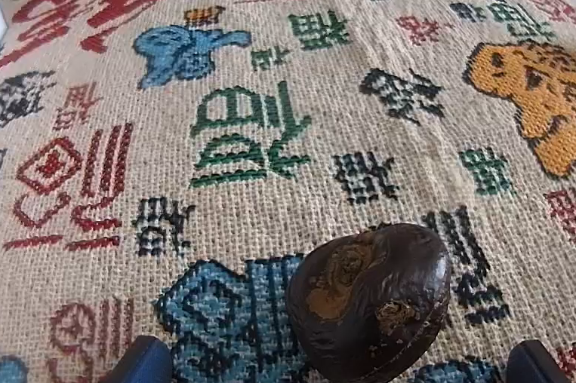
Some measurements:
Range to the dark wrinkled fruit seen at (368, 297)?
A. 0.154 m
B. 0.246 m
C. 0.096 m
C. 0.096 m
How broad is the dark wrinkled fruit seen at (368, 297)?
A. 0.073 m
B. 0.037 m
B. 0.037 m
